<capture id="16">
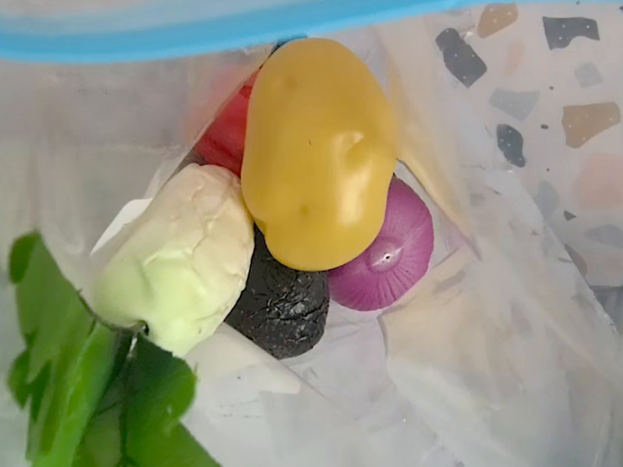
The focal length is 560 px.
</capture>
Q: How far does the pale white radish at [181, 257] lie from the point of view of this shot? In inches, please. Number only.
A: 7.9
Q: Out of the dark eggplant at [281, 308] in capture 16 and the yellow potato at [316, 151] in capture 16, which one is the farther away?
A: dark eggplant
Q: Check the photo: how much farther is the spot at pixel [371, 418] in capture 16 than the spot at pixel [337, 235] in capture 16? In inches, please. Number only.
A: 4.5
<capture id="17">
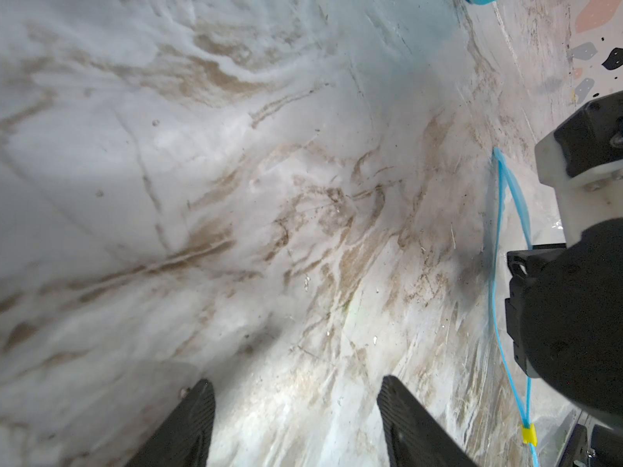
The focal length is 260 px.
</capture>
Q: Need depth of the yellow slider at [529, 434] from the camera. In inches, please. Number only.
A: 11.2
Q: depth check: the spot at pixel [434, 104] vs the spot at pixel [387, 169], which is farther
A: spot at pixel [434, 104]
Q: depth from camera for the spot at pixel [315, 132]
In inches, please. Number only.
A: 5.2
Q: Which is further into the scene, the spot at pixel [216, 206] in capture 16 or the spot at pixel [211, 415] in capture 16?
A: spot at pixel [211, 415] in capture 16
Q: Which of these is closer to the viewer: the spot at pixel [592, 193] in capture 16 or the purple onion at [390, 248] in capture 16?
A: purple onion at [390, 248] in capture 16
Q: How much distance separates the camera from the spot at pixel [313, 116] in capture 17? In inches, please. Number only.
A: 5.3
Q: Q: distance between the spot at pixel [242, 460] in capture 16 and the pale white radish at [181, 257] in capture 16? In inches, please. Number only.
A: 5.4
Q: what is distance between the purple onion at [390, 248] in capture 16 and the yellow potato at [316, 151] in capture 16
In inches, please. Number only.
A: 3.0
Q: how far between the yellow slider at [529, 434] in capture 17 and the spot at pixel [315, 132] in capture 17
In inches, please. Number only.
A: 14.5
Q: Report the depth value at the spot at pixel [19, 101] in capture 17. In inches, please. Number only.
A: 2.7
